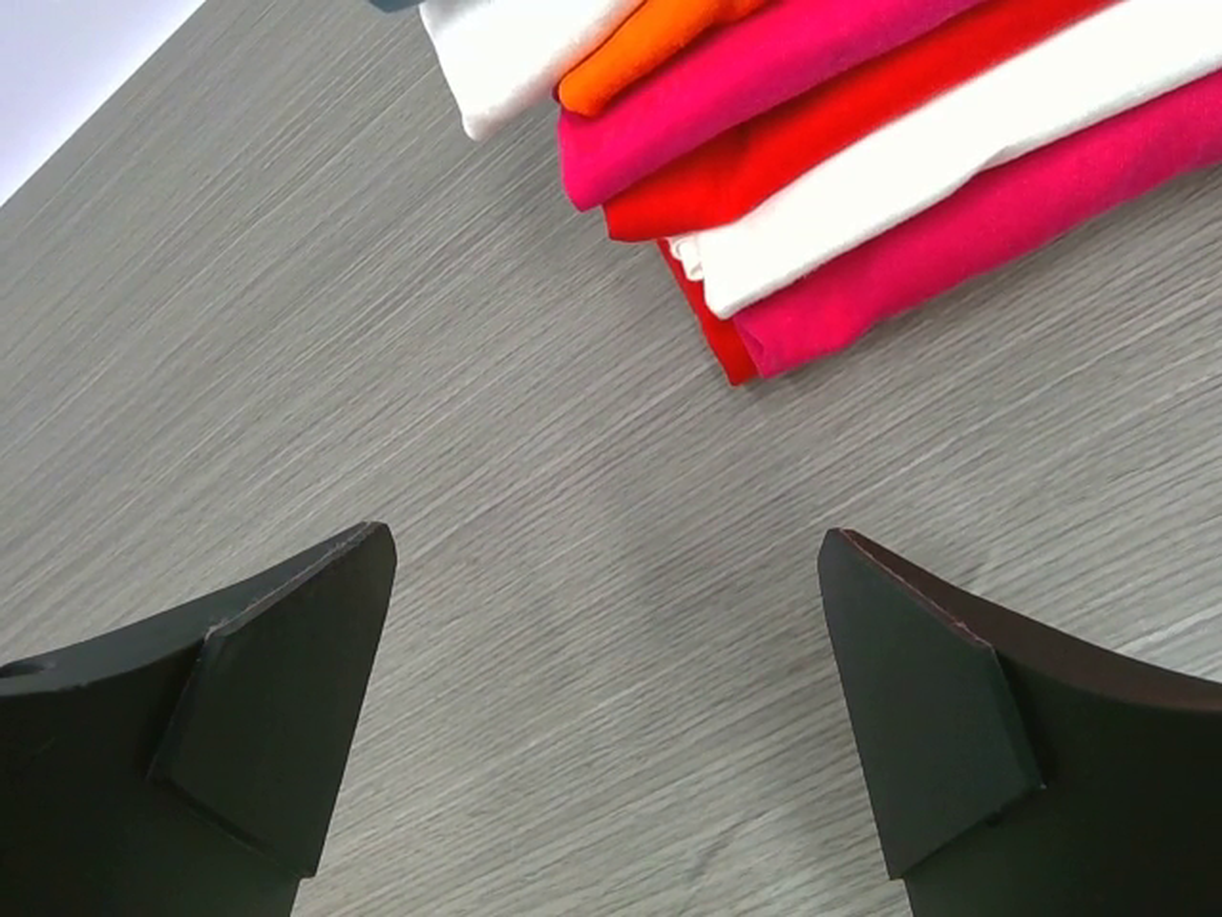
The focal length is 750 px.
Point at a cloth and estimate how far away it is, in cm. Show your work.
Position in the image: (707, 190)
Edge pixels: (839, 77), (870, 132)
Size in pixels = sqrt((870 - 839)**2 + (132 - 77)**2) = 63 px
Real size ~ 1.5 cm
Depth = focal length * real size / size in pixels = 750 * 1.5 / 63 = 17.9 cm
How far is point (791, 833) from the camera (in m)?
0.208
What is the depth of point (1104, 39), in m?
0.156
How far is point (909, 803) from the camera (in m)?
0.106
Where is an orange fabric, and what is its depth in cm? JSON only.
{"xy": [617, 71], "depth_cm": 16.9}
